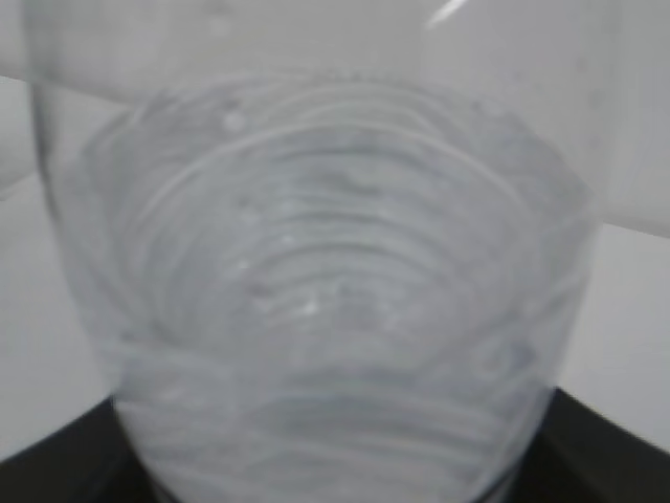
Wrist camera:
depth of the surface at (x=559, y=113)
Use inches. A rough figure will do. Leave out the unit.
15
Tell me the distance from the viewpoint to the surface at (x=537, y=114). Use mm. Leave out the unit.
382
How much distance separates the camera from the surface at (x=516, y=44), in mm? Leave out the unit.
363
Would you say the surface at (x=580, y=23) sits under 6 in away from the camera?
No.
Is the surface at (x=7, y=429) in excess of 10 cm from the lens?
Yes.
